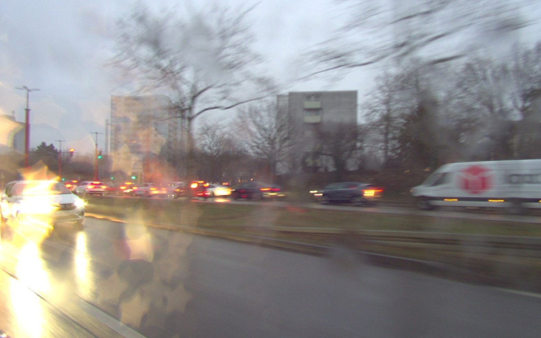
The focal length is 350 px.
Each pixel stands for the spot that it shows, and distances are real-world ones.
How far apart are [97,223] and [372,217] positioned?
9.64 metres

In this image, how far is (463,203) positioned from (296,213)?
379 inches

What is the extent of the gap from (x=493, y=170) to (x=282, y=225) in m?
12.0

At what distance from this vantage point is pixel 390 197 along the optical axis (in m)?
34.4

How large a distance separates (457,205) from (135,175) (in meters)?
62.5

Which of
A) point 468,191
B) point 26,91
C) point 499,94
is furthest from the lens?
point 499,94

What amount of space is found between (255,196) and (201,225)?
1826 centimetres

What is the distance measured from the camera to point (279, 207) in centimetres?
1680

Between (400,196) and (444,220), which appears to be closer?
(444,220)

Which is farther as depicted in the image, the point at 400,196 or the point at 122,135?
the point at 122,135

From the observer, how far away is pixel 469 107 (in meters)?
28.8

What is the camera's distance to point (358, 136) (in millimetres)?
39228

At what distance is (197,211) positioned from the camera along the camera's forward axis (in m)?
17.0

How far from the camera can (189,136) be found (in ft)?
61.4

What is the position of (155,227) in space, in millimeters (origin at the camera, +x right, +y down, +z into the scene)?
(-3507, 1732, 10823)

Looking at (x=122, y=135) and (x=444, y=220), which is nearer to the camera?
(x=444, y=220)

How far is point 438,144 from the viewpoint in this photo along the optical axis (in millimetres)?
32619

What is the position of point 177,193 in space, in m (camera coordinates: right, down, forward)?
(-8.09, 2.10, 30.89)

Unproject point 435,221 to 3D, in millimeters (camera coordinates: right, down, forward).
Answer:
(5298, 1627, 10959)

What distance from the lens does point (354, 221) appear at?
1188 centimetres

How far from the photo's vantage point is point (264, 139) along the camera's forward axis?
48.1 metres

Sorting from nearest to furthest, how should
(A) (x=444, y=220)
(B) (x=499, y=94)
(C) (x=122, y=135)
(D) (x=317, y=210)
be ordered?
(A) (x=444, y=220) < (D) (x=317, y=210) < (B) (x=499, y=94) < (C) (x=122, y=135)

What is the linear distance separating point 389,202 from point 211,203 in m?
17.9
